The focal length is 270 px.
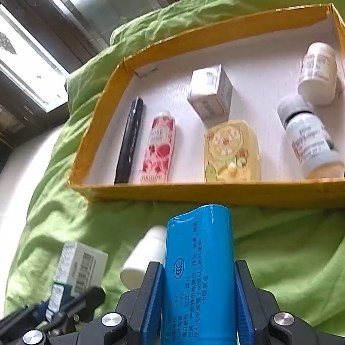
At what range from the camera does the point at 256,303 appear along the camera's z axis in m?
0.080

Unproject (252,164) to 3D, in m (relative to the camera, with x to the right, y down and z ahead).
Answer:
(0.063, -0.007, 0.201)

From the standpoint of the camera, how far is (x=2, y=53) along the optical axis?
54.33 inches

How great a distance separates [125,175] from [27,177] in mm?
1891

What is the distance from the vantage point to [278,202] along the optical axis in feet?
0.615

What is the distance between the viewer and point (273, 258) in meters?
0.175

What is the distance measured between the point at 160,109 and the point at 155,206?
0.136m

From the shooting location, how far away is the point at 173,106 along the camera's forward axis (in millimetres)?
325

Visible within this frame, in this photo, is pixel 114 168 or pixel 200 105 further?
pixel 114 168

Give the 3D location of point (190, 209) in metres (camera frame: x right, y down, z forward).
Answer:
(0.017, 0.034, 0.239)

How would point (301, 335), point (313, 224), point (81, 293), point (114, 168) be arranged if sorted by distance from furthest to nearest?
point (114, 168), point (81, 293), point (313, 224), point (301, 335)

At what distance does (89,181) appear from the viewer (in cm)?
32.2

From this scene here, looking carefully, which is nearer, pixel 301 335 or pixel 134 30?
pixel 301 335

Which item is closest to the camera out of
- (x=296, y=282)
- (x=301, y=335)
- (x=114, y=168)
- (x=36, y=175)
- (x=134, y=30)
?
(x=301, y=335)

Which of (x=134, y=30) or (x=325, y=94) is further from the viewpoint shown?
(x=134, y=30)

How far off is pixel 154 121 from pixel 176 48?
5.46 inches

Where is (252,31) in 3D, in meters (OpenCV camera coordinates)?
(0.098, -0.184, 0.294)

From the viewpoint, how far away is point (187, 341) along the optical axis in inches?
3.31

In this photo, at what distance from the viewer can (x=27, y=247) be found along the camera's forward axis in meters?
0.332

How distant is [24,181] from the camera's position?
1.845 metres

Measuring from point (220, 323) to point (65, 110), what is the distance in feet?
6.499

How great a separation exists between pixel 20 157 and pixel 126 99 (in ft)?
7.465

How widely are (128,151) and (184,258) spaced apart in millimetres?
226
